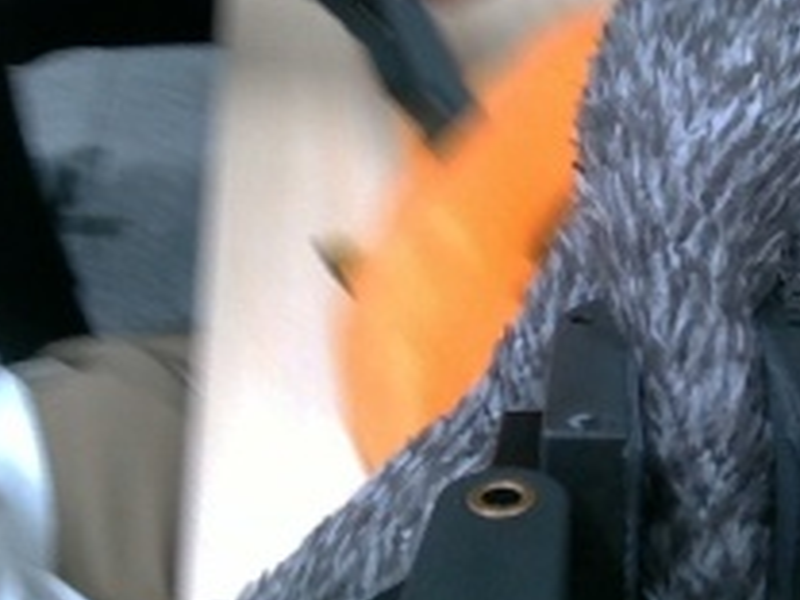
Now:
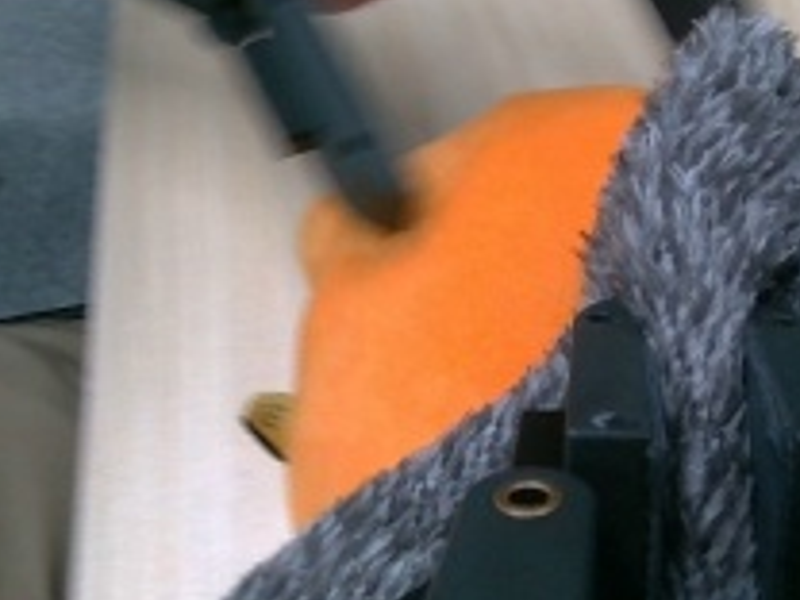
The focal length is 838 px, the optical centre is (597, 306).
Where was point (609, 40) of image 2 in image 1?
hidden
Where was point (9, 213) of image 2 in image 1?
[134, 249]
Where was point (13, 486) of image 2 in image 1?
[134, 476]
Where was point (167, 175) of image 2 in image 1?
[269, 185]
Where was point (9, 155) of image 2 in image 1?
[134, 197]
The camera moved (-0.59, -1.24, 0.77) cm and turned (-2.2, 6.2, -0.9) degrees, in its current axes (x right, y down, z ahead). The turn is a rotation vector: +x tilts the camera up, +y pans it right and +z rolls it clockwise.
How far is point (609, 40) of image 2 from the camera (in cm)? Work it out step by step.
Match in image 1: hidden, so can't triangulate
Depth ≈ 31.8 cm
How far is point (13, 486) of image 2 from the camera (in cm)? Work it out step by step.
Match in image 1: (134, 476)
Lens distortion: small
With the camera's turn undone = (134, 476) rotated by (2.2, -6.2, 0.9) degrees = (9, 445)
Disparity in y = 445 − 486 = -41 px
Pixels from centre = 445 − 306 = 139 px
Depth = (focal length × move down − pixels from centre × move ahead) ÷ disparity = (838 × (-1.24) − 139 × 0.77) ÷ (-41) = (-1039.12 − 107.03) ÷ (-41) = -1146.15 ÷ (-41) = 28.0 cm
